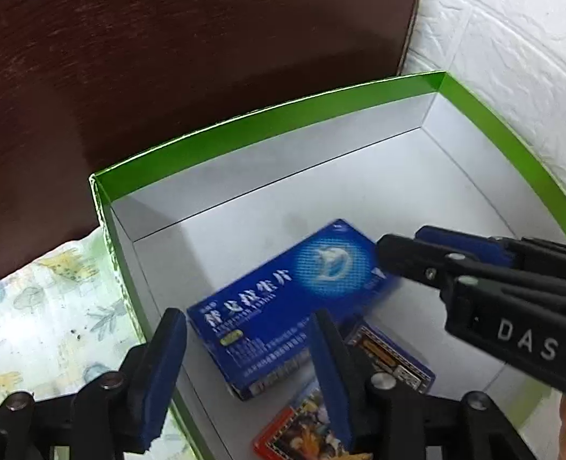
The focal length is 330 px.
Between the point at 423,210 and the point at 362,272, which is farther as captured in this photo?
the point at 423,210

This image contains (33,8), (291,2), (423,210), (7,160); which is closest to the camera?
(33,8)

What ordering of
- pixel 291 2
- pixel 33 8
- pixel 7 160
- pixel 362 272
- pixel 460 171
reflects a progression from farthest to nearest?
pixel 460 171, pixel 362 272, pixel 291 2, pixel 7 160, pixel 33 8

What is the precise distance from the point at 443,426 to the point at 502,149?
0.762ft

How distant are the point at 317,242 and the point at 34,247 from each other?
16.9 centimetres

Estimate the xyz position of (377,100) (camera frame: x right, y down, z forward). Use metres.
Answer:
(0.068, -0.092, 0.216)

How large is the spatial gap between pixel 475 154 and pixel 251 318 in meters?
0.226

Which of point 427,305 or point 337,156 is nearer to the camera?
point 427,305

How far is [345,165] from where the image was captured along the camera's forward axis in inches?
9.71

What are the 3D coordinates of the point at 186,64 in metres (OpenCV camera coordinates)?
(-0.045, -0.080, 0.140)

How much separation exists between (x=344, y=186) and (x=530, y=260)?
0.141 m

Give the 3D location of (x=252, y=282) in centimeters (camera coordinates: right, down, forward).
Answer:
(-1.6, 2.8, 17.2)

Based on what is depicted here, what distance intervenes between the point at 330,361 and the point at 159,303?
124 millimetres

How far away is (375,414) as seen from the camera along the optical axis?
0.067m

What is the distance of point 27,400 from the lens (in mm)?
55

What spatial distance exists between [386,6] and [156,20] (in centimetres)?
15.6

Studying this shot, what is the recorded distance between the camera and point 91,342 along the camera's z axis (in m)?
0.160

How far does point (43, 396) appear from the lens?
137 millimetres

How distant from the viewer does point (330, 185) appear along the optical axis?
0.235m

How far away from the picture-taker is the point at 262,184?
0.223 meters

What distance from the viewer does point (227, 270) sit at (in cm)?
19.3

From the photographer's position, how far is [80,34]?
9.6 centimetres

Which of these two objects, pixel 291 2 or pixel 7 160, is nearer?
pixel 7 160
